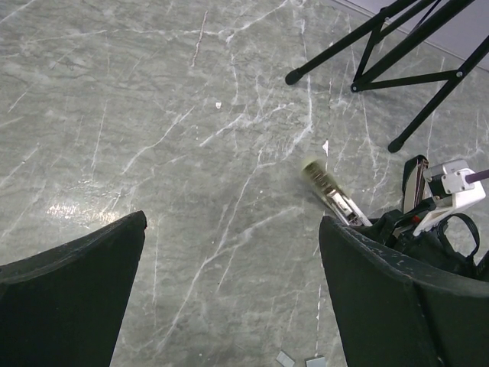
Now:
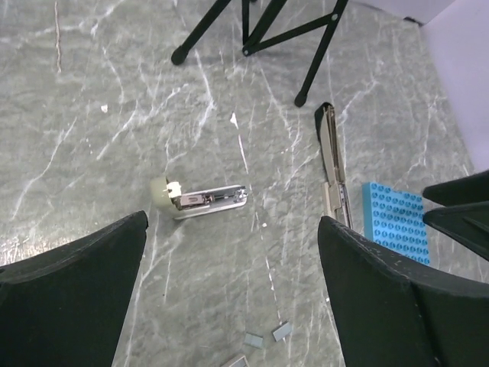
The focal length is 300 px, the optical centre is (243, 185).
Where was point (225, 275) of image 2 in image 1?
[277, 287]
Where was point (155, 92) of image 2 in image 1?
[263, 103]
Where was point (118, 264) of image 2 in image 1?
on the gripper
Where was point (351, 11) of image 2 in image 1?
[471, 74]
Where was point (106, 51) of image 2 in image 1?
[234, 58]
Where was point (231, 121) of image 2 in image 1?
[323, 147]
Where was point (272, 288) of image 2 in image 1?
[317, 317]
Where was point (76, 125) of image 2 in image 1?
[192, 112]
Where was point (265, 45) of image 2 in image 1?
[374, 86]
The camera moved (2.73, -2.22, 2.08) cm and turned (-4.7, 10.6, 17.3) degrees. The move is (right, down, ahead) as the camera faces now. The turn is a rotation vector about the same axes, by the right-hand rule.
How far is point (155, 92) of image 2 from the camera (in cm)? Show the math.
Same point in image 1: (263, 103)
Lens distortion: small
Without the rotation = (263, 103) rotated by (4.7, -10.6, -17.3) degrees = (178, 81)
Disparity in x = 178 - 155 = 23 px
Pixels from centre = 178 - 243 = -65 px
Depth = (focal length * move right - pixels from centre * move ahead) / disparity = (300 * 2.73 - (-65) * 2.08) / 23 = (819 - (-135.2)) / 23 = 954.2 / 23 = 41.5 cm
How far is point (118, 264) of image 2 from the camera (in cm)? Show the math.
Same point in image 1: it moves with the camera, so can't triangulate
Estimated depth ~ 11.6 cm
